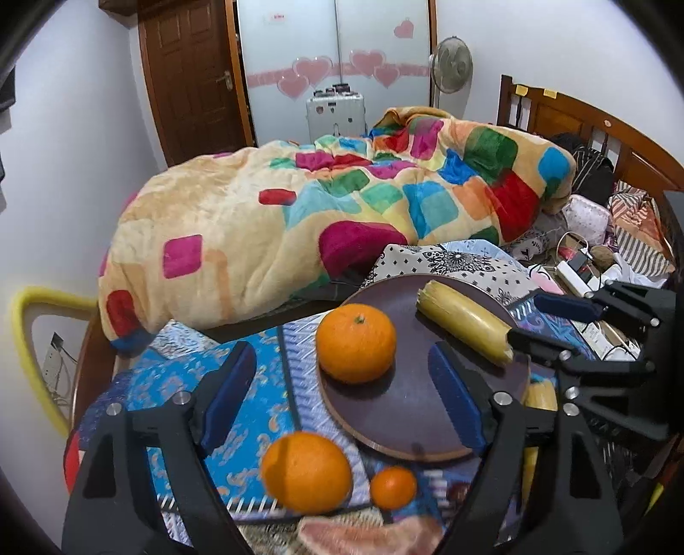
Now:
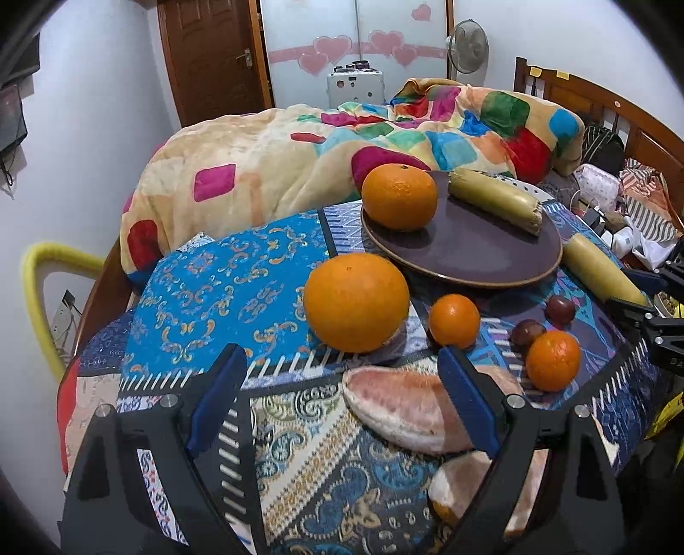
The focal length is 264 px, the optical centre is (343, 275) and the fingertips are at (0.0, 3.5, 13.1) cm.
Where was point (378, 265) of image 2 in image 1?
[322, 458]
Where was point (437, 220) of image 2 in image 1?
[396, 361]
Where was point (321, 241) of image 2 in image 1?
[280, 378]
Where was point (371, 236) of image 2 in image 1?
[325, 392]
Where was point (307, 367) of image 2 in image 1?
[272, 508]
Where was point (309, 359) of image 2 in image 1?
[274, 503]
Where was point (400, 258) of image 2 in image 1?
[350, 428]
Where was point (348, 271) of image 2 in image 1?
[295, 464]
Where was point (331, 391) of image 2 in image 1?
[292, 528]
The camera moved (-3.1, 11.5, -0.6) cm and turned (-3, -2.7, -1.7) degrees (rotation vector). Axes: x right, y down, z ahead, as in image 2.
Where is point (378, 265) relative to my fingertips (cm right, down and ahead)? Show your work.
In image 1: (322, 458)
Lens distortion: too large to triangulate
Estimated depth ≈ 14.9 cm
Right of the camera = (x - centre x) · depth / focal length = (378 - 343) · 14.9 / 264 = 2.0 cm
Down from the camera = (y - centre y) · depth / focal length = (265 - 275) · 14.9 / 264 = -0.6 cm
From the fingertips = (right, down, depth) - fingertips = (2.0, -0.6, 14.9) - (0.0, 3.5, 13.1) = (2.0, -4.1, 1.8) cm
Is that point where the fingertips would close? no
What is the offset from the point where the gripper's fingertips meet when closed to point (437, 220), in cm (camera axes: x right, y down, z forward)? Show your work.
In image 1: (396, 361)
Lens distortion: small
Without the rotation = (396, 361) rotated by (3, 2.7, 1.7) degrees = (406, 348)
Parallax in y = 348 - 220 = 128 px
Pixels from centre = 348 - 275 = 73 px
Depth = (focal length · move down - pixels from centre · move ahead) / parallax = (264 · 11.5 - 73 · (-0.6)) / 128 = (3036 - (-43.8)) / 128 = 3079.8 / 128 = 24.1 cm
Right of the camera ≈ 9.1 cm
Down from the camera ≈ -5.3 cm
From the fingertips = (right, down, depth) - fingertips = (9.1, -5.3, 24.1) - (0.0, 3.5, 13.1) = (9.1, -8.8, 11.0) cm
Is that point where the fingertips would close? no
